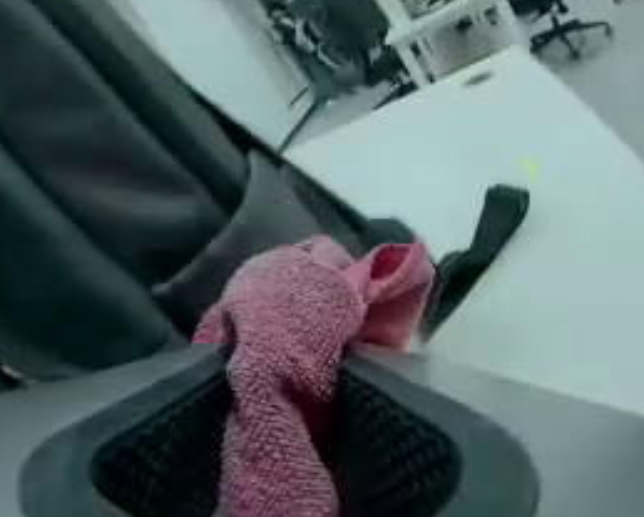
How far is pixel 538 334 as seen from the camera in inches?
8.36

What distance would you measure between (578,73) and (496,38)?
0.675 meters

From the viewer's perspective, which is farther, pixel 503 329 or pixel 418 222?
pixel 418 222

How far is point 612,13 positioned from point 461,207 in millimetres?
3149

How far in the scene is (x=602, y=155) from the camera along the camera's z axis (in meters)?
0.281

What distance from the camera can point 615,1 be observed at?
2147mm

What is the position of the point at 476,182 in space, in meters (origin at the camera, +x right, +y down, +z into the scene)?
(0.160, -0.073, 0.373)

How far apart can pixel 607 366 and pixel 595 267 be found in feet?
0.230

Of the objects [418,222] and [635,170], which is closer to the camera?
[635,170]

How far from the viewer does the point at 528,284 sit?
9.55 inches

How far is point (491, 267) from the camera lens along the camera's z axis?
27.5 cm

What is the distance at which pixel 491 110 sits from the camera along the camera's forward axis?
470 mm

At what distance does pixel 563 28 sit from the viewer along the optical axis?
2.087 meters

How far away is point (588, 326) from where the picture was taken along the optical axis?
7.70 inches

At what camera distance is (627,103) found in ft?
4.969

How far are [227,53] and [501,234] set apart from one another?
4271 mm

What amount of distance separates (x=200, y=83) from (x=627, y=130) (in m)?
3.439

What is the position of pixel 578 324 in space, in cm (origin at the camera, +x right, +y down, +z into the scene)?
(14.4, 4.3, 20.0)

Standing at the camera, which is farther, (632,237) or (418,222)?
(418,222)

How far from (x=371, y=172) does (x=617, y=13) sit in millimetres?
3042

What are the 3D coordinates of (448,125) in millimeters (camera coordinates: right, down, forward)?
(186, -184, 507)
